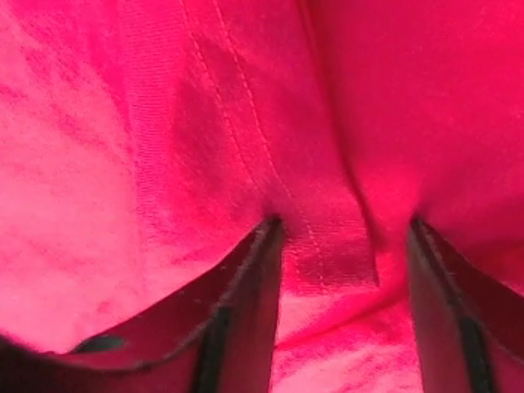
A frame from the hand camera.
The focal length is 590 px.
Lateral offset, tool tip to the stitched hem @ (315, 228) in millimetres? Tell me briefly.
Looks like 7 millimeters to the left.
